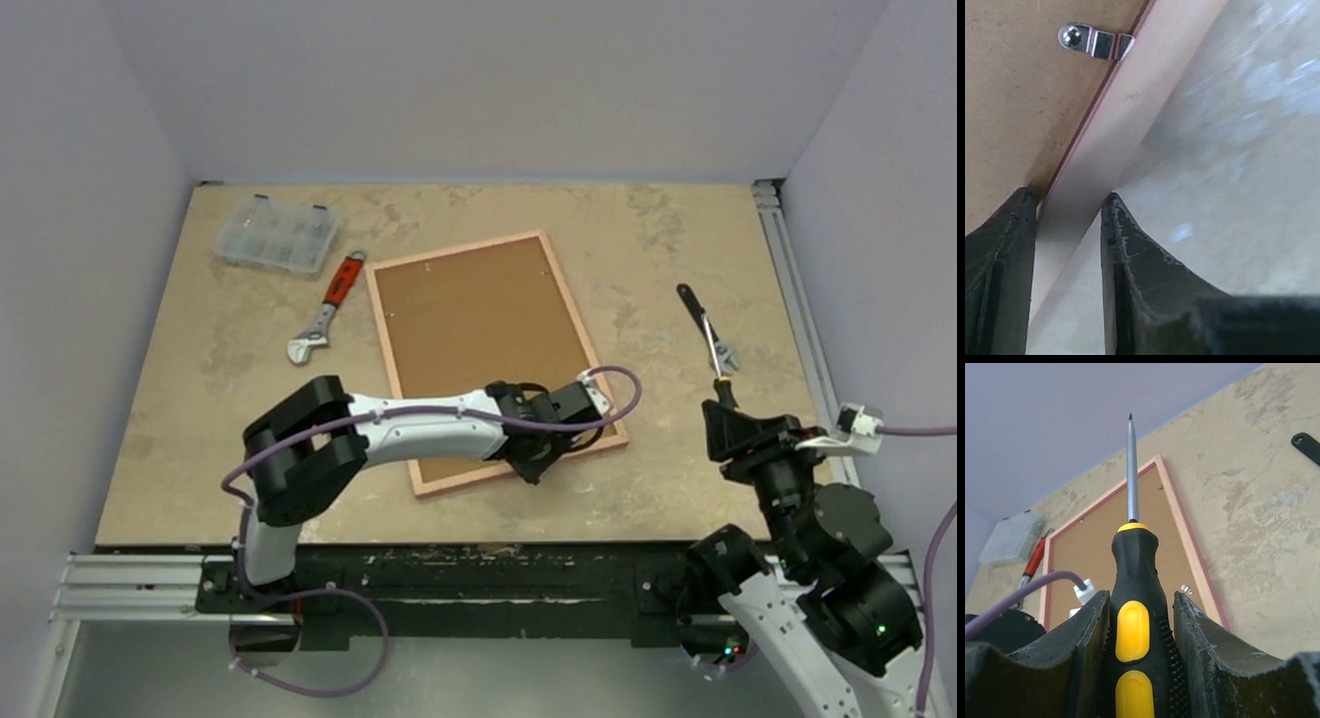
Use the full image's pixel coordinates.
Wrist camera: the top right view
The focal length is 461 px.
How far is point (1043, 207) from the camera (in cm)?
15.9
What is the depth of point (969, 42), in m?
0.14
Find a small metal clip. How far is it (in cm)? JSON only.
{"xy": [1094, 41], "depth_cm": 13.2}
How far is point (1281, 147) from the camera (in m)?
0.14
